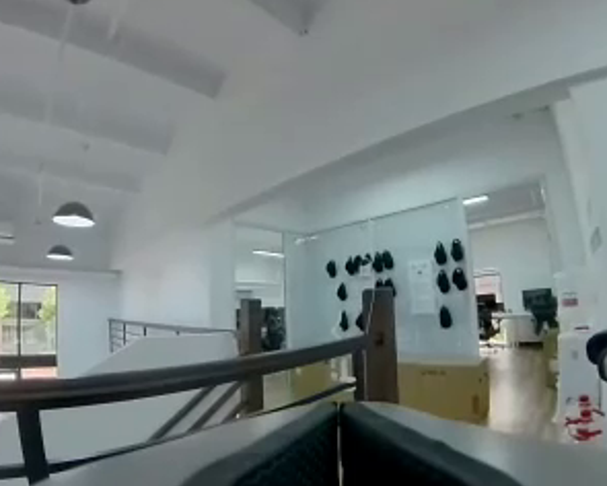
<question>checking depth order, point 472,353 or point 177,363 nearer the camera?</question>
<answer>point 177,363</answer>
<question>checking depth order, point 379,106 or point 554,50 nearer the camera?</question>
<answer>point 554,50</answer>
<question>checking depth order, point 147,346 or point 163,103 nearer the camera?</question>
<answer>point 147,346</answer>
<question>Compute the norm of the vector from point 163,103 to point 379,106. Roughly is fine.</question>
<answer>approximately 10 ft</answer>
<question>Report the point-to-point distance between point 177,363 and point 554,50. Roughly is fine.</question>
<answer>approximately 10 ft</answer>
